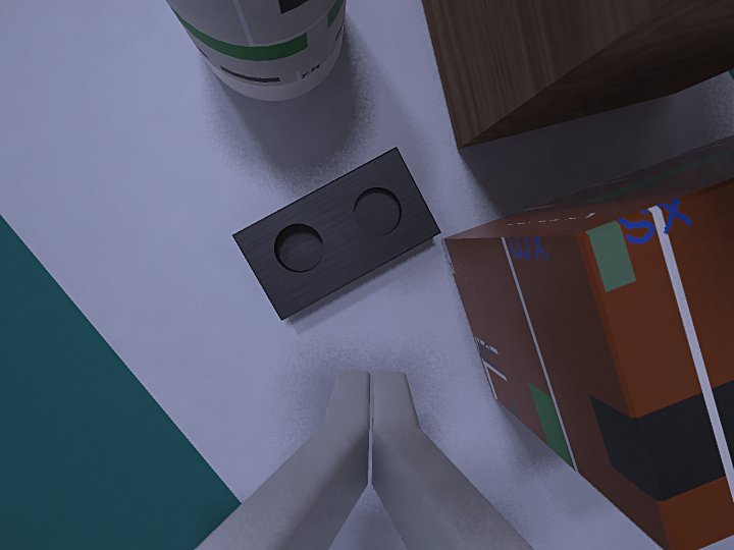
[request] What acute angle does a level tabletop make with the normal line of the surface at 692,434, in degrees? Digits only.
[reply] 90
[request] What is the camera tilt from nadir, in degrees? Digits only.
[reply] 7
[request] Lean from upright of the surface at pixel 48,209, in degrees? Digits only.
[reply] 90
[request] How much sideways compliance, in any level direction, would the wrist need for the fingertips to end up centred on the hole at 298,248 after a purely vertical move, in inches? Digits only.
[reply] 1.6
